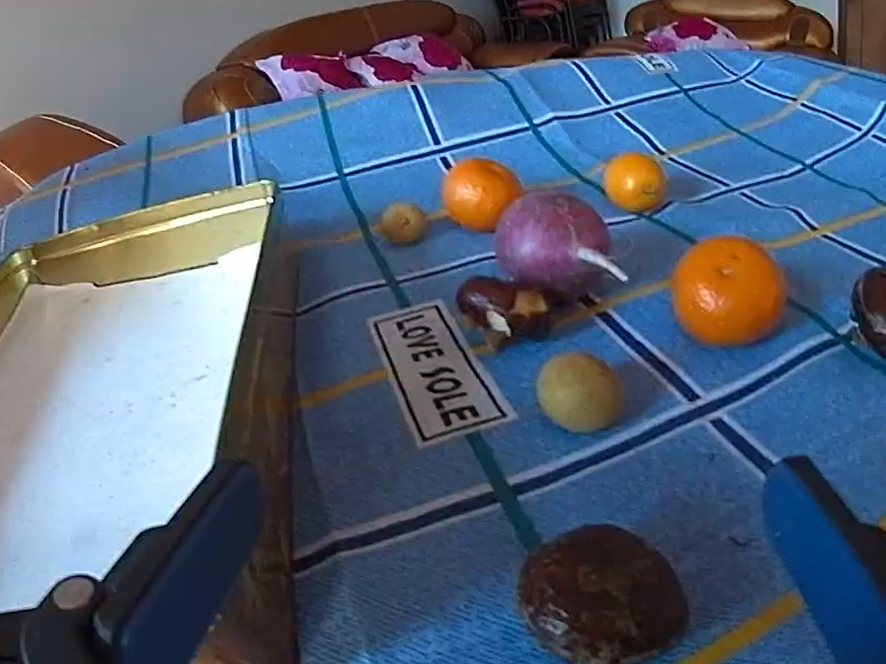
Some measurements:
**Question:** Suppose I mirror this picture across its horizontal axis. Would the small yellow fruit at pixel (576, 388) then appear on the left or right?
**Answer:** right

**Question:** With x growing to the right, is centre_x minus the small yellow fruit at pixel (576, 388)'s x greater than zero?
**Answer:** no

